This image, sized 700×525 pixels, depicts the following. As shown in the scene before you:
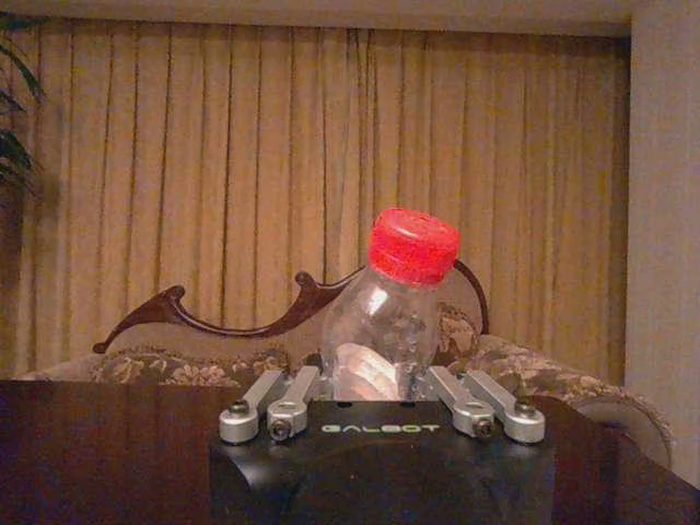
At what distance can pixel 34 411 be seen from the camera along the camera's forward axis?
55.8cm

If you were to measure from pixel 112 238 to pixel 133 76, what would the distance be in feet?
3.008

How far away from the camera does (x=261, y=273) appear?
7.832 feet

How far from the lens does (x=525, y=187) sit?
2410 mm

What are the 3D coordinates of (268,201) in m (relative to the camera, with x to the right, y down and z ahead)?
(-0.426, -0.353, 2.377)

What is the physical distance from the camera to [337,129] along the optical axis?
7.824ft

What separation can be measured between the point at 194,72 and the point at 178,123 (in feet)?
0.970

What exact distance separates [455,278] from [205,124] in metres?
1.599

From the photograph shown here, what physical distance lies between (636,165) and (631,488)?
6.593 ft

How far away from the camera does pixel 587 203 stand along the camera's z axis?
2.413m

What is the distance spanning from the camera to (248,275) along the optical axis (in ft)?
7.811

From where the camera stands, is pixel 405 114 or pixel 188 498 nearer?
pixel 188 498

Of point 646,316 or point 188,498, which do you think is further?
point 646,316

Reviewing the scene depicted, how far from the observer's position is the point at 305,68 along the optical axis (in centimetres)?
237.8

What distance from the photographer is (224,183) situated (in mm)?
2366

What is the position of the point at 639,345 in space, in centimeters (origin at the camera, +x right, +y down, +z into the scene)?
(132.4, 36.0, 190.9)

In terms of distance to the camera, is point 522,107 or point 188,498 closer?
point 188,498

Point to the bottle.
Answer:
(385, 334)
